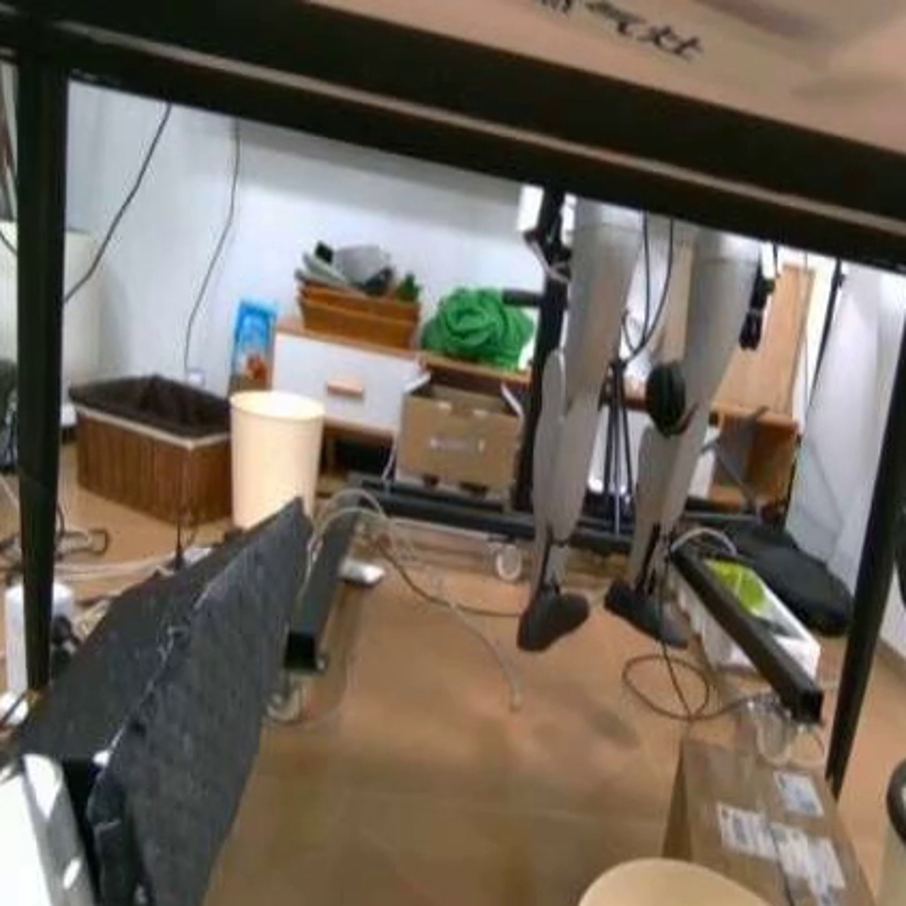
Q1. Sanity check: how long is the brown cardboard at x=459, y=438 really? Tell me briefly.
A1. around 0.36 meters

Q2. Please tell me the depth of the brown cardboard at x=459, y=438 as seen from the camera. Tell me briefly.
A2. I'd estimate 2.16 meters.

